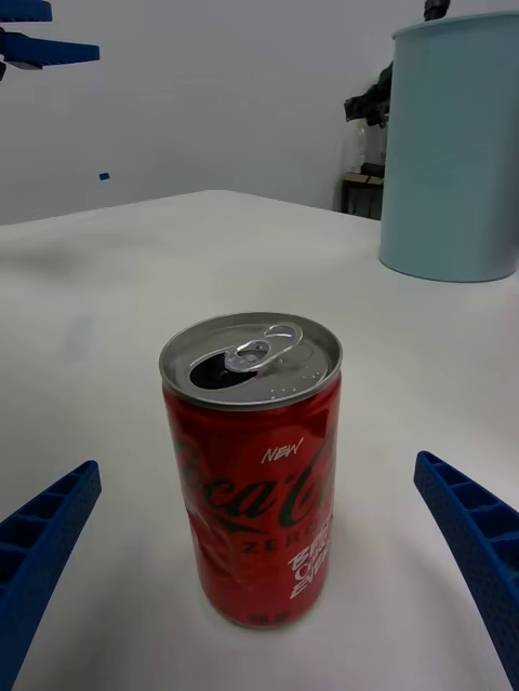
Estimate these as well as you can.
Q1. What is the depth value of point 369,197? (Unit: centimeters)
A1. 193.5

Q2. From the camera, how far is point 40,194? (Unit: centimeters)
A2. 120.0

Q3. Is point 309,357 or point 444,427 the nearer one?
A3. point 309,357

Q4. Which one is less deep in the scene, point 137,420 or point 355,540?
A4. point 355,540

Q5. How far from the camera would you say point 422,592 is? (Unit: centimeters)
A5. 16.1

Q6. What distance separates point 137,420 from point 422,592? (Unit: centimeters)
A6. 17.5

